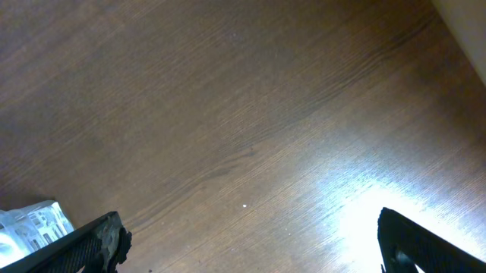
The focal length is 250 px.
From the fingertips, the distance to the white bottle comes to 14.6 in.
